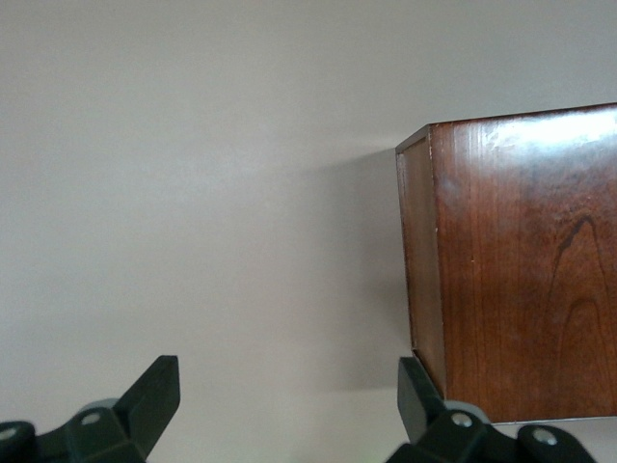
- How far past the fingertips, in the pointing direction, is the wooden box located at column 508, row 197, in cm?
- 23.8 cm
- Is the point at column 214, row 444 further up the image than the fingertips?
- no
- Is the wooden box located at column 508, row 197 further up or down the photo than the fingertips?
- up
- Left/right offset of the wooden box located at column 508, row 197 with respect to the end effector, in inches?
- right by 8.6 in
